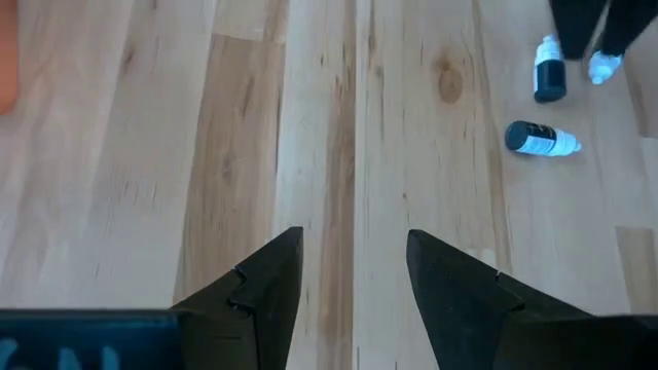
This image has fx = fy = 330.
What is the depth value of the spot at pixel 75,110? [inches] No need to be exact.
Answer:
7 in
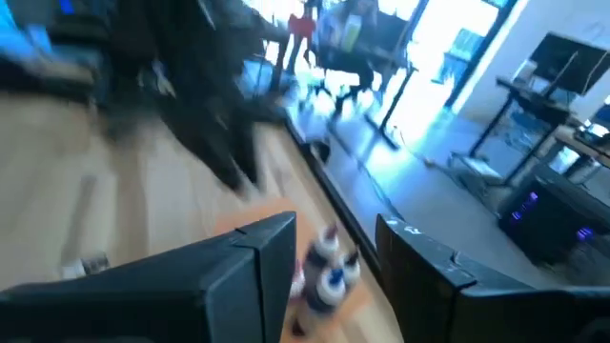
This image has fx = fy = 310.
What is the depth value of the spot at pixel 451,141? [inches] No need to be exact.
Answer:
149 in
